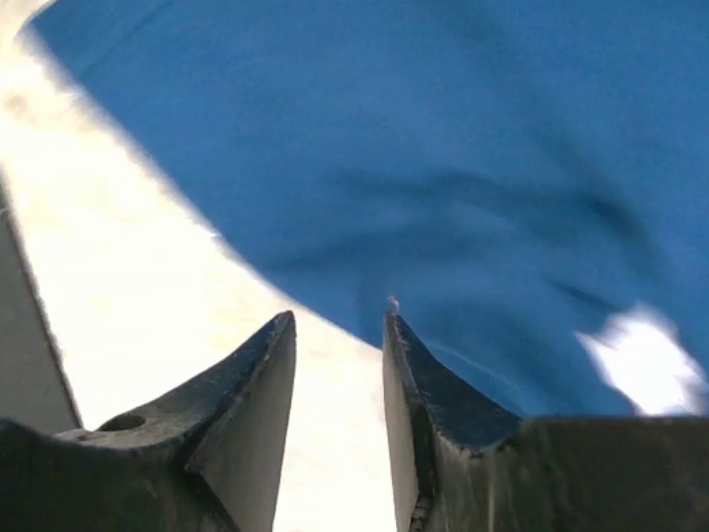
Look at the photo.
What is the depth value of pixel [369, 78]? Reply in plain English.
The camera sees pixel [369, 78] at a depth of 197 millimetres.
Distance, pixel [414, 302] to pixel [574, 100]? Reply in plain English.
Between pixel [414, 302] and pixel [574, 100], the distance is 99 millimetres.
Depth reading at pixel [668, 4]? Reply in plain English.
Pixel [668, 4] appears at a camera distance of 185 millimetres.
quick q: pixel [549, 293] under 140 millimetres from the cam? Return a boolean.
false
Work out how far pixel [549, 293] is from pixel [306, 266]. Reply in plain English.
The vector from pixel [549, 293] to pixel [306, 266] has a length of 100 millimetres.
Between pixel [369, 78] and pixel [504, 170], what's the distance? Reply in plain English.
The distance from pixel [369, 78] to pixel [504, 170] is 63 millimetres.
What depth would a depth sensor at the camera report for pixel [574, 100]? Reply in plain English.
Measured from the camera, pixel [574, 100] is 197 millimetres away.
